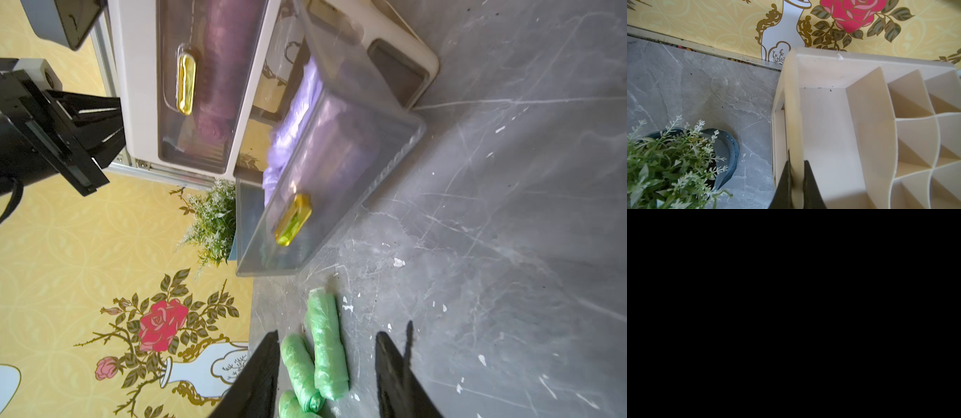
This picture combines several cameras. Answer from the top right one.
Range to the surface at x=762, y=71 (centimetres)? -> 38 cm
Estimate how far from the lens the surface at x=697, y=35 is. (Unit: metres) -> 0.34 m
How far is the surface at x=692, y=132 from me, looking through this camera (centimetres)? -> 17 cm
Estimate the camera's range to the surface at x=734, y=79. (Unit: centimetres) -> 35 cm
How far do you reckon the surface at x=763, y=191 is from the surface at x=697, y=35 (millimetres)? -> 449 mm
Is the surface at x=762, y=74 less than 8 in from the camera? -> no
